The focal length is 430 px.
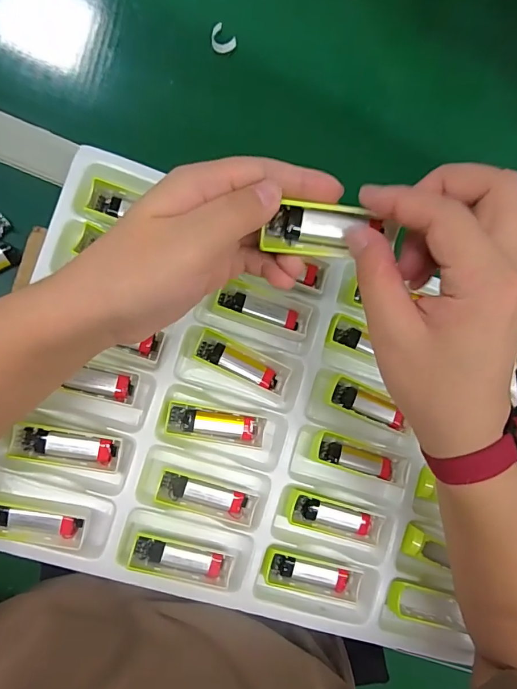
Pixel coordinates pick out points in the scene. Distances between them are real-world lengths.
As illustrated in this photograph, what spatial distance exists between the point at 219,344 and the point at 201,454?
0.089 meters

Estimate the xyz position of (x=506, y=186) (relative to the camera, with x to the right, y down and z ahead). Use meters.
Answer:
(0.114, -0.071, 0.215)

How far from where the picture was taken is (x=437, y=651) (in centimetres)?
34.2

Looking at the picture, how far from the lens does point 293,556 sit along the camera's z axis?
33.8 cm

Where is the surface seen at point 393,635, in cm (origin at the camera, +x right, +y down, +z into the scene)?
(11.1, 24.0, 33.5)

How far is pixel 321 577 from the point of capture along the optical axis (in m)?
0.337

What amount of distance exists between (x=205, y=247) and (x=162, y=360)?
6.00 inches

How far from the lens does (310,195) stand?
0.811ft

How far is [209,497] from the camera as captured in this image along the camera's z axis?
1.077 feet

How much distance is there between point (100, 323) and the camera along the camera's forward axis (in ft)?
0.727

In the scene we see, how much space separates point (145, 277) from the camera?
0.205 m

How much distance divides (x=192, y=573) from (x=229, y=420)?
123 mm

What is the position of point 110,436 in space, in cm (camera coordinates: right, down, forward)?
(-11.4, 7.1, 32.2)

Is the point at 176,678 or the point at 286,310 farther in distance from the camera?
the point at 286,310

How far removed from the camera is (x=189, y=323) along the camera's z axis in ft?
1.149

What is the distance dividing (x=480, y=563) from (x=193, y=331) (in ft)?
0.859

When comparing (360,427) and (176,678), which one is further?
(360,427)

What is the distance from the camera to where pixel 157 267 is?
0.204 metres

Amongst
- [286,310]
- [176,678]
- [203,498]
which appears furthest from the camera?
[286,310]

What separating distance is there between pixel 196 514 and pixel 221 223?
0.221 metres

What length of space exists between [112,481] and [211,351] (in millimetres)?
130

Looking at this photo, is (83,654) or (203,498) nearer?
(83,654)

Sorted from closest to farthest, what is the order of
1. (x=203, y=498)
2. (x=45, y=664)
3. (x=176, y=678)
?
1. (x=45, y=664)
2. (x=176, y=678)
3. (x=203, y=498)
